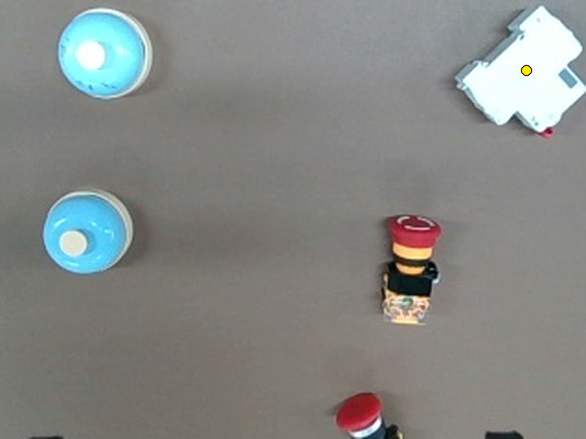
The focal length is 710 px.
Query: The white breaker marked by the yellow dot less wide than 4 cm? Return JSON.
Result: {"result": false}
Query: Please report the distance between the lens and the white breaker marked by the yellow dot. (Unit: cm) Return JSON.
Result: {"result_cm": 48.8}
